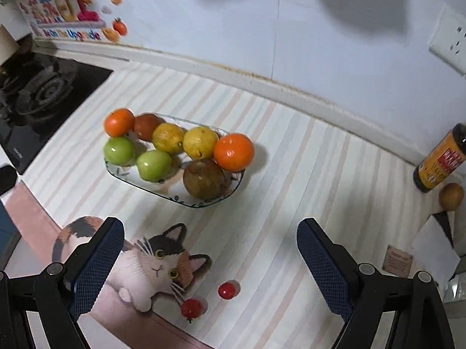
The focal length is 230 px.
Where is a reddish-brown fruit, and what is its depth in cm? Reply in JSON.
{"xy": [147, 126], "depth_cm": 42.1}
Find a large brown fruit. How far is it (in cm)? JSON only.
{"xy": [204, 179], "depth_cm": 34.4}
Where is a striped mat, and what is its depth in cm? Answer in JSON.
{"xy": [287, 164], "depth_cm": 41.5}
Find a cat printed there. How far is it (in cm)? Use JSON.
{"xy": [155, 266], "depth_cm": 33.8}
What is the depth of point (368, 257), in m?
0.304
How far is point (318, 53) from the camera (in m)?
0.359
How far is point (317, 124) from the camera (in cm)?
45.7
